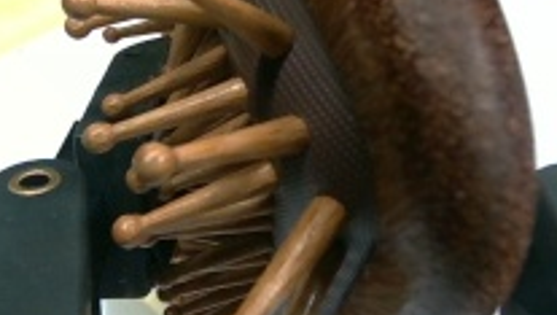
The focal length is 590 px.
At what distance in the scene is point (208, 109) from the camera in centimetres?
7.8

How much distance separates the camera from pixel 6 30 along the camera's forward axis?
0.363 meters

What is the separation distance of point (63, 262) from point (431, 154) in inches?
1.56

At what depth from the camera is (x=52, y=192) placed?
0.072 metres

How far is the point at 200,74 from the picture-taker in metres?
0.082

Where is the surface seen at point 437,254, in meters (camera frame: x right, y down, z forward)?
(0.015, 0.009, 0.059)

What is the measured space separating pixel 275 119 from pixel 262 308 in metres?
0.022

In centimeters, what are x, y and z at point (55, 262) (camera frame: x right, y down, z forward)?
(-2.4, 1.1, 6.2)

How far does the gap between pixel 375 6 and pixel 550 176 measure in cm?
4.1

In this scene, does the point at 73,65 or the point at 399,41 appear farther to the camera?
the point at 73,65

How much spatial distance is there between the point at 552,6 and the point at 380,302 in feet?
1.573

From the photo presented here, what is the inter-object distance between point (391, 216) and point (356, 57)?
16mm

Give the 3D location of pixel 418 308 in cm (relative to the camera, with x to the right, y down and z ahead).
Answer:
(1.4, 1.5, 6.3)

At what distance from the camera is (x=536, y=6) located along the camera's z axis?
1.546 ft

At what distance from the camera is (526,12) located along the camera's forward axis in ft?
1.520

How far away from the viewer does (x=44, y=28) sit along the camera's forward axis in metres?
0.370

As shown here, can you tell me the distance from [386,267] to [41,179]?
0.148ft

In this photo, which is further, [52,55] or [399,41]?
[52,55]

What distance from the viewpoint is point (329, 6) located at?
58 mm

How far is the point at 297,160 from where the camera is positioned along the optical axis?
0.236 ft

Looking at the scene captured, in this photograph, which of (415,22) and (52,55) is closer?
(415,22)
